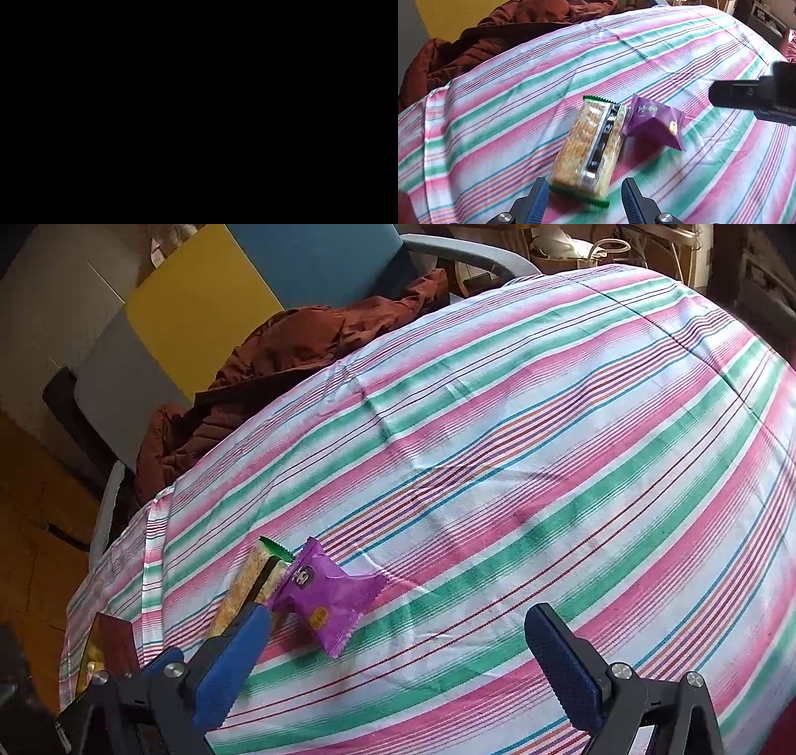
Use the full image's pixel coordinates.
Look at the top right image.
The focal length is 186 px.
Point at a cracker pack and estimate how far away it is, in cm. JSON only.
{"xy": [588, 148], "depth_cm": 16.3}
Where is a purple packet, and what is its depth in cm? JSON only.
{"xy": [652, 118], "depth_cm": 16.4}
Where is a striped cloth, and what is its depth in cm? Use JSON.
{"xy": [694, 66], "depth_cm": 24.6}
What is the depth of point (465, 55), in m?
0.320
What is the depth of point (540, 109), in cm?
21.4
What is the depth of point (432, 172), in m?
0.176
